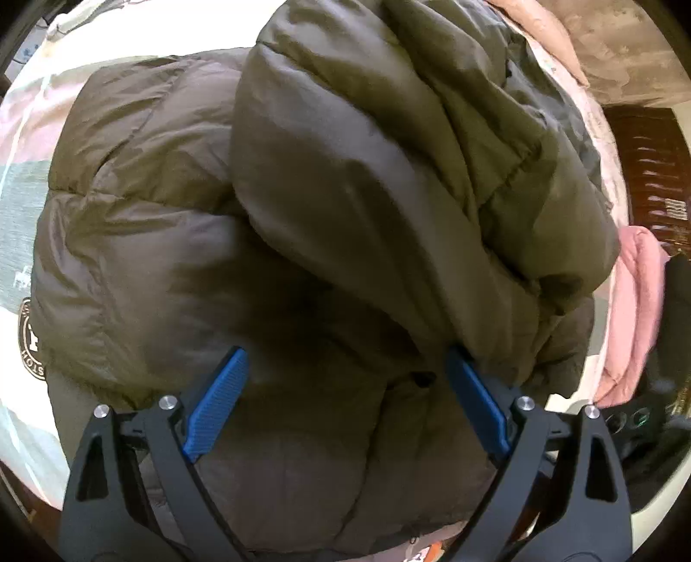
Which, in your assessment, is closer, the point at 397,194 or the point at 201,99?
the point at 397,194

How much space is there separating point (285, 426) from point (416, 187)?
185 mm

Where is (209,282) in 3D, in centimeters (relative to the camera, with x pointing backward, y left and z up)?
(-11.9, 6.7, -0.3)

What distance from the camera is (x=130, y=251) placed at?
0.107 metres

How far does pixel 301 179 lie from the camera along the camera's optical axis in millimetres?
80

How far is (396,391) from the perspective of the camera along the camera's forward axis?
0.203 metres

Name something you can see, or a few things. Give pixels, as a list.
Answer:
- large dark olive-brown puffer jacket (207, 242)
- pink garment (635, 303)
- bed cover (17, 208)

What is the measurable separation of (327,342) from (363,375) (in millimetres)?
33

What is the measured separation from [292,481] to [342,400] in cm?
9.2

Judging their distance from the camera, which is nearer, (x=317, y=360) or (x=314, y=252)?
(x=314, y=252)

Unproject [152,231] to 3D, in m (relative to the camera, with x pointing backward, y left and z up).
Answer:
(-0.112, 0.102, 0.024)

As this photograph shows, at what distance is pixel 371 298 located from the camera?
95 mm

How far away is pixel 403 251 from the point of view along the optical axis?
80 millimetres

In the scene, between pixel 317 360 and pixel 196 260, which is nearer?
pixel 196 260

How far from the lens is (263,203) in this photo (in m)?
0.091

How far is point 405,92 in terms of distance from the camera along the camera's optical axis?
2.53 inches

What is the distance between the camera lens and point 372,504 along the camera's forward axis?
195mm

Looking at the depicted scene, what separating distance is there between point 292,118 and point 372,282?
0.200 feet
